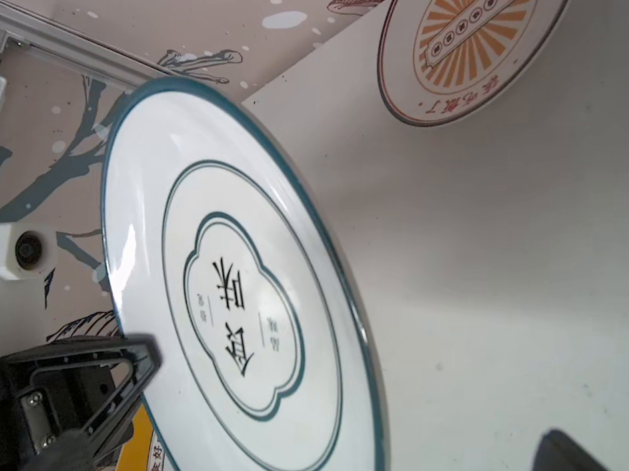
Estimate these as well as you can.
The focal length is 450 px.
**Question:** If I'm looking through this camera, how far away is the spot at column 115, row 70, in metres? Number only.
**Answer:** 0.677

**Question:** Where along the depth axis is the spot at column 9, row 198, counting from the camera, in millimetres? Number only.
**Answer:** 623

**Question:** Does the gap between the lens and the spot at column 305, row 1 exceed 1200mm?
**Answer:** Nope.

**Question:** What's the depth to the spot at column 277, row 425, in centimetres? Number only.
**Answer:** 16.1

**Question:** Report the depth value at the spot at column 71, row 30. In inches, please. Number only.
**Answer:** 25.1

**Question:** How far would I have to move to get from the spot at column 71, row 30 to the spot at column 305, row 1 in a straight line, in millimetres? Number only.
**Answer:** 378

